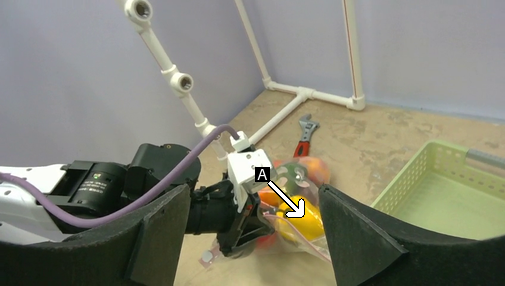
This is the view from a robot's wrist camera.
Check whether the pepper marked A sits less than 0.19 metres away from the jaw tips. nope
